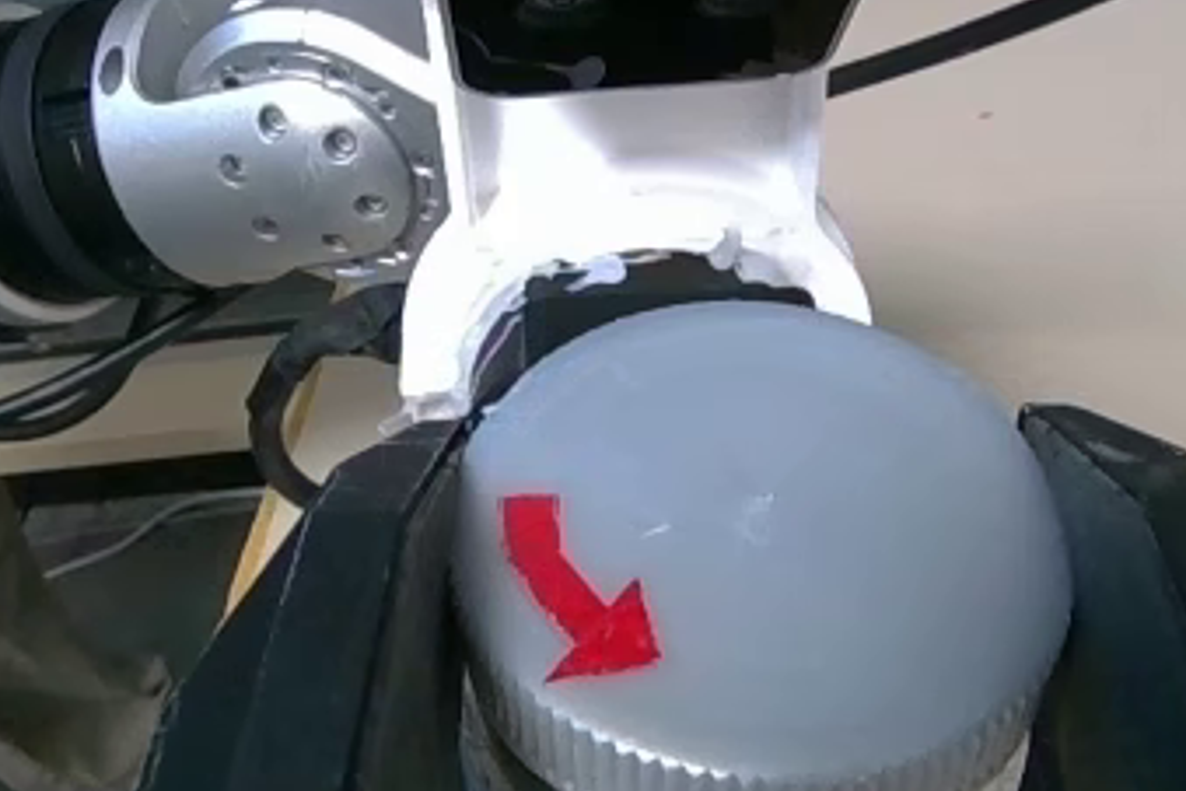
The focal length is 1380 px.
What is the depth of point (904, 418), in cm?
11.6
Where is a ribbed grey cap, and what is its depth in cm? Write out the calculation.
Location: (778, 484)
Opposite edges: (460, 542), (1064, 612)
Size in the image = √((1064 - 460)² + (612 - 542)²) = 608 px
Physical size ≈ 4.8 cm
Distance from the camera = focal length · physical size / size in the image = 1380 · 4.8 / 608 = 10.9 cm
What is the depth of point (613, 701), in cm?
10.3
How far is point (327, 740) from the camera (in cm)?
8.3
